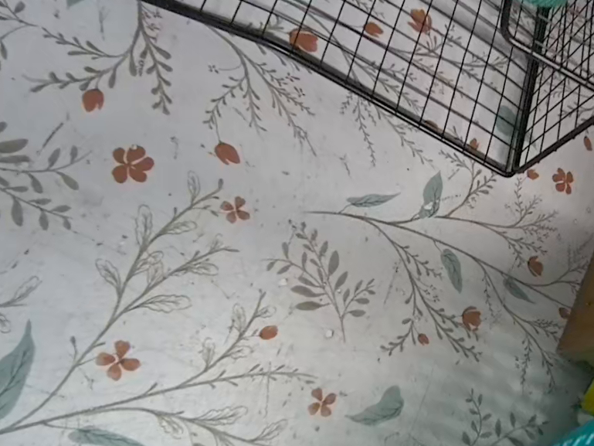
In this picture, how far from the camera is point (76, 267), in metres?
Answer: 0.249
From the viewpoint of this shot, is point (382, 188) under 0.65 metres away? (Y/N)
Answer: Y
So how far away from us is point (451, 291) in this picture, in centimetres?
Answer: 26.9
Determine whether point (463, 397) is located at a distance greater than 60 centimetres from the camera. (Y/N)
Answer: N
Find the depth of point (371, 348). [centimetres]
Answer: 25.4
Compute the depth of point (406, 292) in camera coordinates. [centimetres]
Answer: 26.5
